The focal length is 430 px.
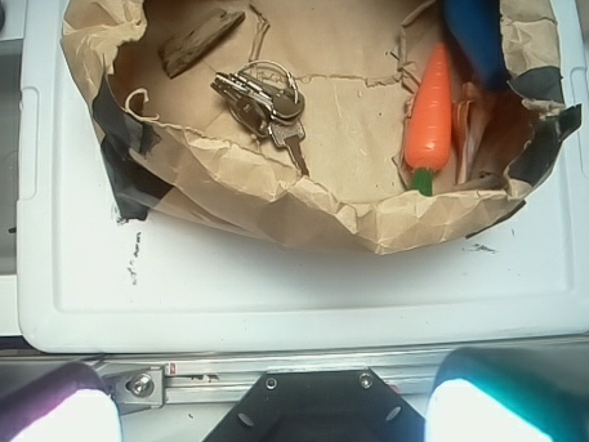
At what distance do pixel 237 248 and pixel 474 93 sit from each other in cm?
18.7

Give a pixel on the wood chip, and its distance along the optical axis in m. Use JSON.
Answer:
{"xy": [201, 41], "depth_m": 0.301}

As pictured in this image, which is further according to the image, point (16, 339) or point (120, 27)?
point (16, 339)

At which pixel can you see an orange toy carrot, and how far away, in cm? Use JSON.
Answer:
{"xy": [432, 117], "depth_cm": 28.5}

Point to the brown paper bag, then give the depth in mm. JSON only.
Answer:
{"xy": [255, 188], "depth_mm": 187}

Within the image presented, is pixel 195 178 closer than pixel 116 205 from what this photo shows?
Yes

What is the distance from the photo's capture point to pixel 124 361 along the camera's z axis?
0.903ft

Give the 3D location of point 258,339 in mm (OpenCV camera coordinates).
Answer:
(-24, 79, 282)

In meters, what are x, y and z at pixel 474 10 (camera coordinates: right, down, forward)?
(0.114, -0.132, 0.271)

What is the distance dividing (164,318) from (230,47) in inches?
7.82

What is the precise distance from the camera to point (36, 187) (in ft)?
0.933

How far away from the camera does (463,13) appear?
0.908 feet

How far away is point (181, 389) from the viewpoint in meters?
0.275

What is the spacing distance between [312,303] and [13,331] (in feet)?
0.693

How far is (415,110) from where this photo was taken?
293 millimetres

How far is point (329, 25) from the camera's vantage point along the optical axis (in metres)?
0.312

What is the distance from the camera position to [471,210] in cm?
20.0

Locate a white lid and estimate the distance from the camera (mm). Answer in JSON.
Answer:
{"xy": [321, 297], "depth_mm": 288}

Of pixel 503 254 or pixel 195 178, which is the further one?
pixel 503 254

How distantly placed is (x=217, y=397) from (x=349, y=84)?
0.237 metres

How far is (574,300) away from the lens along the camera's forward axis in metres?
0.297
